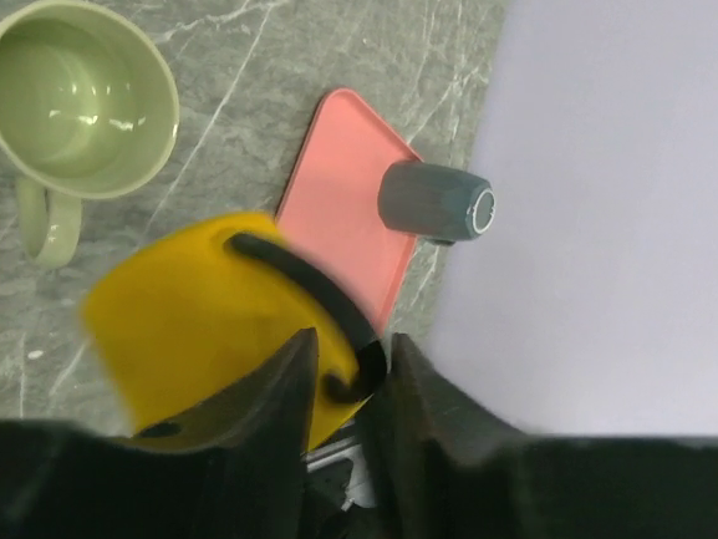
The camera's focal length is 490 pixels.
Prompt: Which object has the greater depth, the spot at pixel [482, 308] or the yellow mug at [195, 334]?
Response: the spot at pixel [482, 308]

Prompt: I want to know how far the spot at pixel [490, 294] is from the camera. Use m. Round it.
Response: about 0.72 m

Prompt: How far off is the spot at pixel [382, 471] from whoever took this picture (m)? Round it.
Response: about 0.20 m

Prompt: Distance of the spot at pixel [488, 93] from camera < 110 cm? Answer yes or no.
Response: yes

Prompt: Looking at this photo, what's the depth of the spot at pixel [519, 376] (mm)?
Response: about 686 mm

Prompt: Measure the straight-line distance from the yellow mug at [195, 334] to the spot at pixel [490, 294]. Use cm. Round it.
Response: about 62 cm

